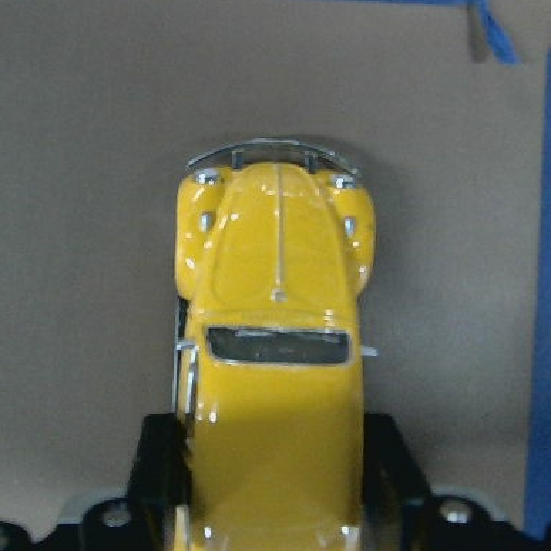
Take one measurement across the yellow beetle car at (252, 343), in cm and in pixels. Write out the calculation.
Real span ≈ 4.0 cm
Edges: (177, 343), (361, 345)
Span in the image = sqrt((361 - 177)^2 + (345 - 343)^2) = 184 px
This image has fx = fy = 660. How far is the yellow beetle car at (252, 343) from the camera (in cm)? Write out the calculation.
Distance from the camera = focal length * real span / span in the image = 660 * 4.0 / 184 = 14.3 cm
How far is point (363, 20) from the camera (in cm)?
18.0
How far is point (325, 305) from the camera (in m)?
0.14
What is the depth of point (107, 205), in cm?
17.9
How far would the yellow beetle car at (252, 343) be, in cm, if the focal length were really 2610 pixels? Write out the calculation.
Distance from the camera = focal length * real span / span in the image = 2610 * 4.0 / 184 = 56.7 cm
